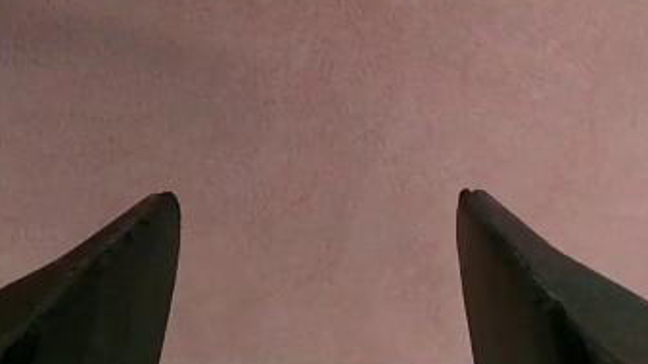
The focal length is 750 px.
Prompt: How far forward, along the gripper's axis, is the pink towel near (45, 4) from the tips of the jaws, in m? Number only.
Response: 0.058

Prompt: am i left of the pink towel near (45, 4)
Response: no

